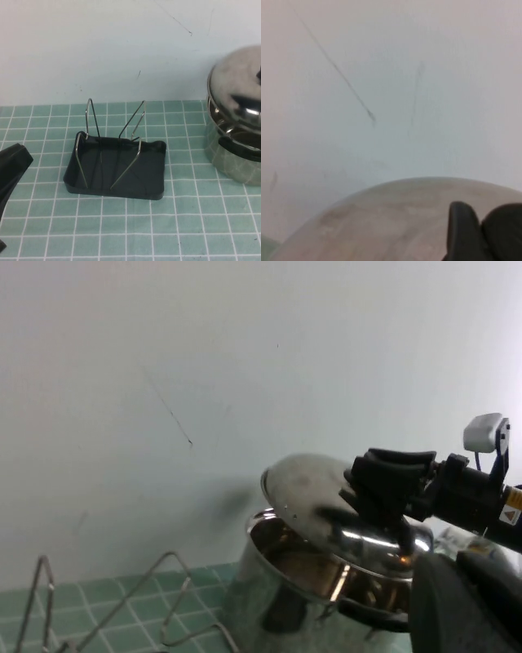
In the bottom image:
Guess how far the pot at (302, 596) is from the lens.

About 53.3 cm.

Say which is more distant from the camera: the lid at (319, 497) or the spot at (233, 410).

The spot at (233, 410).

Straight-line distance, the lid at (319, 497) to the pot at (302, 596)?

About 10.8 cm.

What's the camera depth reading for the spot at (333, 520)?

About 50.5 cm.

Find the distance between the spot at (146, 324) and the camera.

About 51.6 cm.

